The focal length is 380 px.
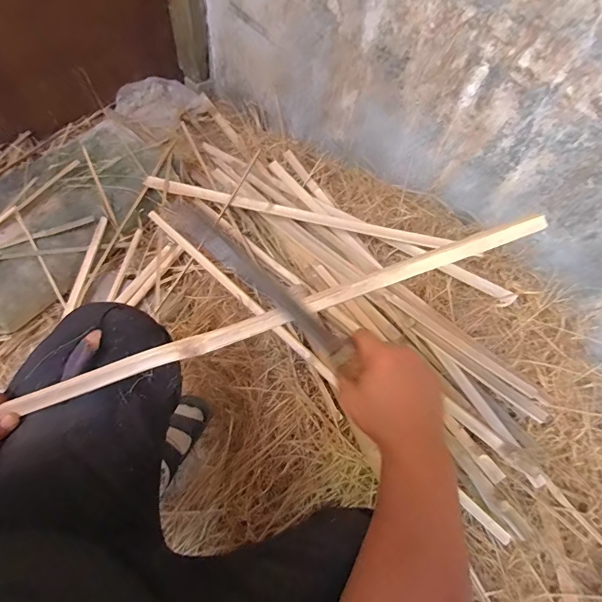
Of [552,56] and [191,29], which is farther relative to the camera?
[191,29]

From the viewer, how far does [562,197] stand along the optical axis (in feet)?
2.168

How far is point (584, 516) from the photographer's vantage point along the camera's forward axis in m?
0.727

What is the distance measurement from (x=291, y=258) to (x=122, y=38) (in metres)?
0.914

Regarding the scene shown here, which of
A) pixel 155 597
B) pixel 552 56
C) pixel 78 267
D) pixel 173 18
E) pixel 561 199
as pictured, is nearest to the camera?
pixel 155 597

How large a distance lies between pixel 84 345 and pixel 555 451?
2.732 feet

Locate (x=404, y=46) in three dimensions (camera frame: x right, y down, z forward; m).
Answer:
(0.187, -0.464, 0.720)

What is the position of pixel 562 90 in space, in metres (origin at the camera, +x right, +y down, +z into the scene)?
(0.378, -0.304, 0.581)

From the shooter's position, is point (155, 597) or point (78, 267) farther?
point (78, 267)

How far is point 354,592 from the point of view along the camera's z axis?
0.992 ft

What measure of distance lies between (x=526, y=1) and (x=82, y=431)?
0.798 meters

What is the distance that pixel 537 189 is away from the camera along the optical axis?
2.260 feet

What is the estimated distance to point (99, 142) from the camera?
1.015 m

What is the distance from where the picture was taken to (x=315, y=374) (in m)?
0.734

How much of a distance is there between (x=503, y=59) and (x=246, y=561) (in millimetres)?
788

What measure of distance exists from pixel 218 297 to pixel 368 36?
1.967ft

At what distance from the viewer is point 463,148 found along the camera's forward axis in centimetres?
75.1

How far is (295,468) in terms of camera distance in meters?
0.697

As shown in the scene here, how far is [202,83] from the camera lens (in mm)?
1264

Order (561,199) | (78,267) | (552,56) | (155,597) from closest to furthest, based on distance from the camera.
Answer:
1. (155,597)
2. (552,56)
3. (561,199)
4. (78,267)

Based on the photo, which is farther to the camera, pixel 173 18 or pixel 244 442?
pixel 173 18

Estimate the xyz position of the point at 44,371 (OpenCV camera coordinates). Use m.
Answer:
(-0.280, 0.078, 0.405)

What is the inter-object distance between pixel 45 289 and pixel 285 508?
676mm
